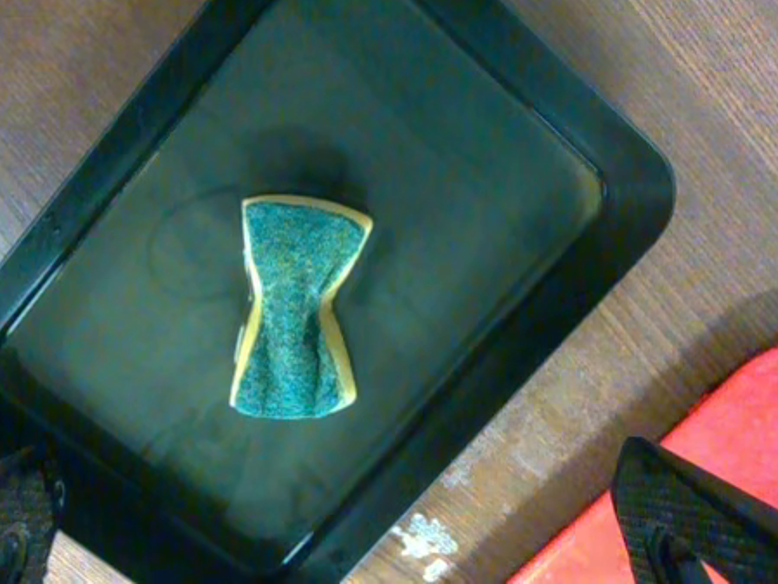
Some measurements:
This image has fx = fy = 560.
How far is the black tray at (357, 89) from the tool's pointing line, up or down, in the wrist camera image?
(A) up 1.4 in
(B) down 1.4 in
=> A
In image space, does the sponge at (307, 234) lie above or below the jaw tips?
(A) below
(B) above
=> B
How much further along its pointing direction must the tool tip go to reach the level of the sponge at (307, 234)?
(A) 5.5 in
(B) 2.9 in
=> A
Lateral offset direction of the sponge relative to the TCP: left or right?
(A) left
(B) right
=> A
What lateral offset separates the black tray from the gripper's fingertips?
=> right 0.3 in
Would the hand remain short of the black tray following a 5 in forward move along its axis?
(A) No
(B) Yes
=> B
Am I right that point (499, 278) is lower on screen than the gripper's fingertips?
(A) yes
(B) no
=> B
